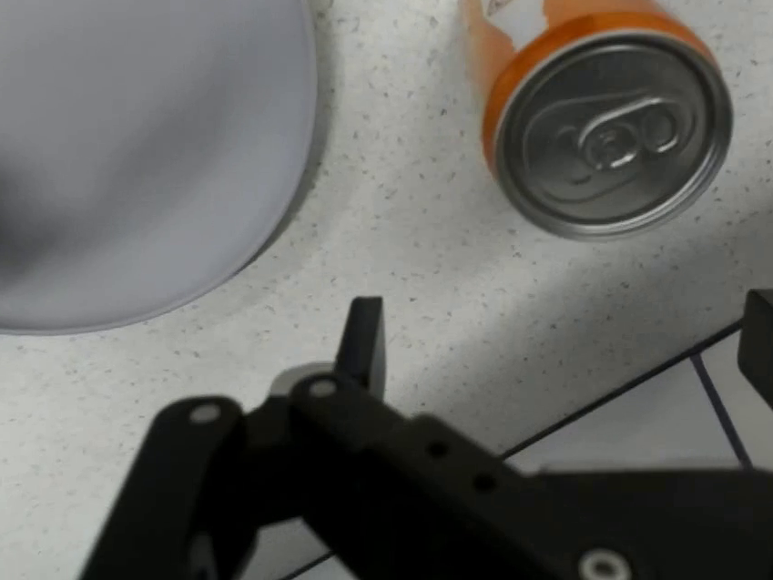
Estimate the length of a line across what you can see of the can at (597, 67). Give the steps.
True size ~ 5.1 cm
Endpoints: (494, 174), (659, 4)
Size in pixels = sqrt((659 - 494)**2 + (174 - 4)**2) = 237 px
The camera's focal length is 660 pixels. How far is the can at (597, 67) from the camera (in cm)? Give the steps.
Depth = focal length * true size / size in pixels = 660 * 5.1 / 237 = 14.2 cm
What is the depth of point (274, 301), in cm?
31.2
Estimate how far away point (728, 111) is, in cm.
14.9
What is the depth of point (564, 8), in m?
0.15
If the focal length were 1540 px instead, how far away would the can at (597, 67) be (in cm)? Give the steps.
Depth = focal length * true size / size in pixels = 1540 * 5.1 / 237 = 33.1 cm
